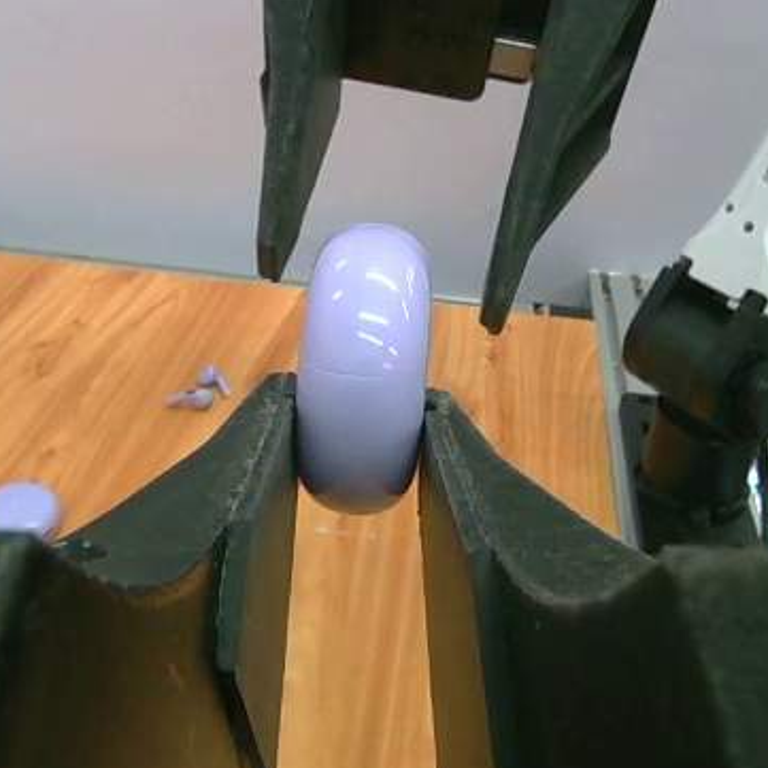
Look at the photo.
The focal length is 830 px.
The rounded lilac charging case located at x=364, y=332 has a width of 2 cm.
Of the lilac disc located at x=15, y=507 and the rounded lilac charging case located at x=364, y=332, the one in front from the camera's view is the rounded lilac charging case.
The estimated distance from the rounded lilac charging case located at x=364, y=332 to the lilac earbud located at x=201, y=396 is 49 cm.
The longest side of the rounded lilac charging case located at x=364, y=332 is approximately 5 cm.
